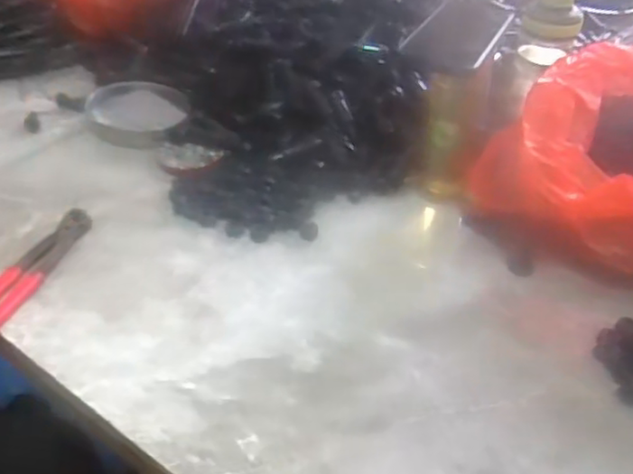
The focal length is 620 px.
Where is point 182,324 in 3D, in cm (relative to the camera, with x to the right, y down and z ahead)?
(-12.2, 8.1, 58.0)

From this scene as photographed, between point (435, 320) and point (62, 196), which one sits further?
point (62, 196)

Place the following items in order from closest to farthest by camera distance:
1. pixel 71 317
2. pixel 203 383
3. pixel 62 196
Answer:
pixel 203 383, pixel 71 317, pixel 62 196

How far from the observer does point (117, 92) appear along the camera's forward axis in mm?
903

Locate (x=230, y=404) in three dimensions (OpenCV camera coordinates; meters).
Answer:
(-0.070, 0.139, 0.512)

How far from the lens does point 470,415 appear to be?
1.620 feet

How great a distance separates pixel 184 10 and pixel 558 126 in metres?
0.57

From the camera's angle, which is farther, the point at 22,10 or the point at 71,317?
the point at 22,10

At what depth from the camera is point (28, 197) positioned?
74.0cm

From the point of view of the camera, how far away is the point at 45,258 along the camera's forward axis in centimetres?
64.3

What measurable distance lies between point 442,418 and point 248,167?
15.64 inches

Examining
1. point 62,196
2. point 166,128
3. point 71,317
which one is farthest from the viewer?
point 166,128

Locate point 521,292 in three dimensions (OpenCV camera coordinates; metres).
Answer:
(0.209, 0.056, 0.614)

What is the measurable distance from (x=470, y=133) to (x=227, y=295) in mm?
321

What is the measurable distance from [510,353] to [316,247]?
228 millimetres

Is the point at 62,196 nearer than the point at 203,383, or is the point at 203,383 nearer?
the point at 203,383

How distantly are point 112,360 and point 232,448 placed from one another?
145 millimetres

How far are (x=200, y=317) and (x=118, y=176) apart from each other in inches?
10.18

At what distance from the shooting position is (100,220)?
27.31 inches

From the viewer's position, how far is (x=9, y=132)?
84.8cm

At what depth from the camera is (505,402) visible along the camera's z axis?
1.651 ft

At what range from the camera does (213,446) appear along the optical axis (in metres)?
0.48

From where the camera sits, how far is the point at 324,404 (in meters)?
0.51
